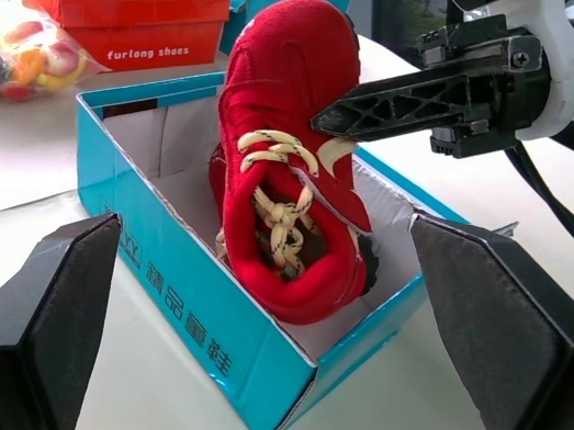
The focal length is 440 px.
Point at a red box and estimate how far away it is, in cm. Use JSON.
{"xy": [130, 33], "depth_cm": 42.1}
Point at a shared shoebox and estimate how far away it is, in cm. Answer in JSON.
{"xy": [147, 135], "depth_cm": 29.5}
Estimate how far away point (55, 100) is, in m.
0.382
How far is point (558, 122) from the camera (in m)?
0.191
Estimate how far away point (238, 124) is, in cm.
19.6
